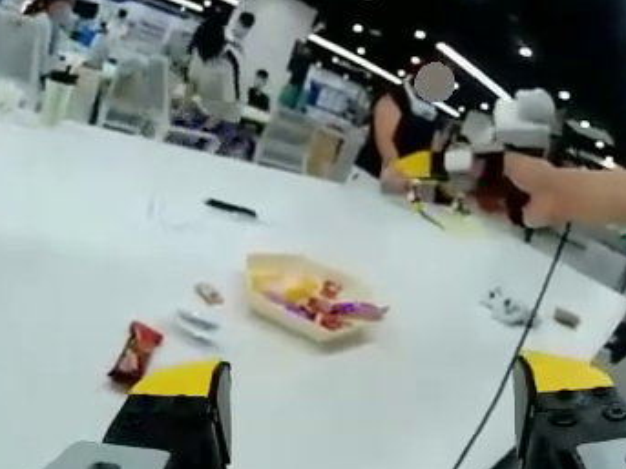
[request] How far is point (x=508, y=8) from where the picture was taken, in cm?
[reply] 318.2 centimeters, roughly.
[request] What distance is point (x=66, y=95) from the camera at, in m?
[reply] Somewhere near 0.786 meters.
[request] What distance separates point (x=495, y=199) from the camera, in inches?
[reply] That's 16.6 inches.
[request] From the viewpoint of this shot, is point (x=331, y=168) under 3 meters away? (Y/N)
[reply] N
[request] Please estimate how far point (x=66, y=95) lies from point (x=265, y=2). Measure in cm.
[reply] Looks like 491.2 centimeters.
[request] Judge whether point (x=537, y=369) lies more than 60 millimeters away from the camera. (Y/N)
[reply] Y
